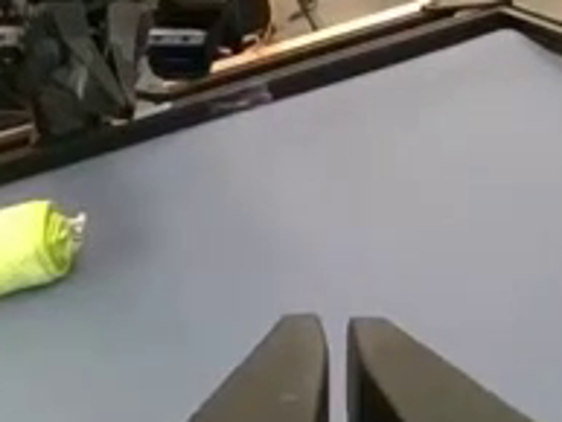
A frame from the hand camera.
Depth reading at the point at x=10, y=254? 53.4cm or so.
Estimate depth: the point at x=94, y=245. 59.2cm.
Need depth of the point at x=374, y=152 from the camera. It's roughly 62.4cm from the lens.
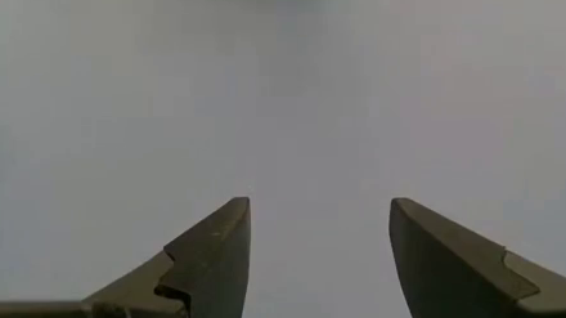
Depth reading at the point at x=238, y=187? 30.7cm or so.
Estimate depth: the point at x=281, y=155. 32.2cm.
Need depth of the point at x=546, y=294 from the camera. It's roughly 6.1cm from the lens.
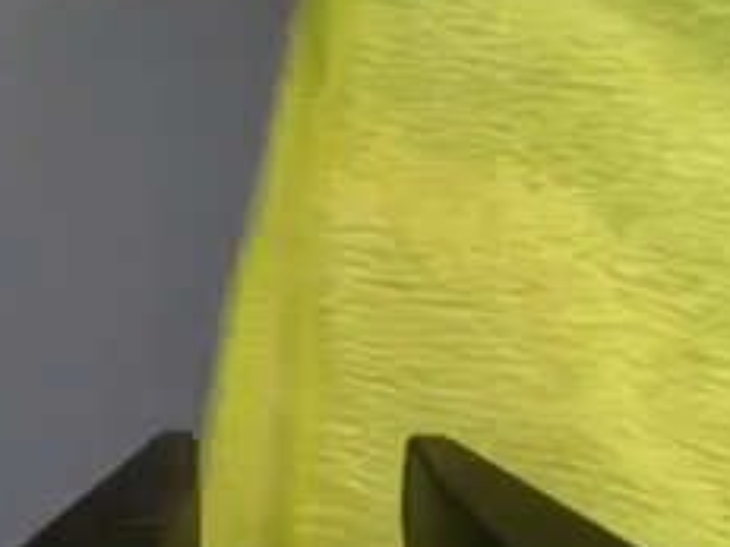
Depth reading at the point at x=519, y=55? 16.2cm or so.
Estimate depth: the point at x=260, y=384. 14.1cm.
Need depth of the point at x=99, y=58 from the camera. It's roughly 18.4cm from the lens.
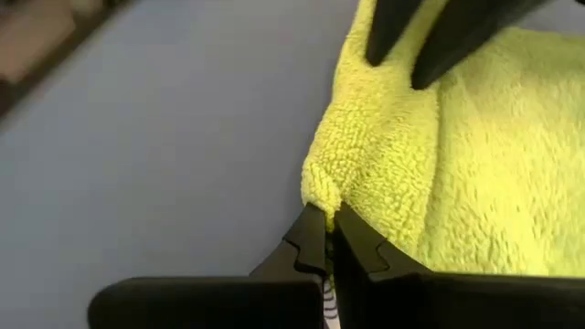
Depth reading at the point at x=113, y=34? 17.8cm or so.
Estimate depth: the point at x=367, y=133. 13.3cm.
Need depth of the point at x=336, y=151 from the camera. It's roughly 12.7cm from the lens.
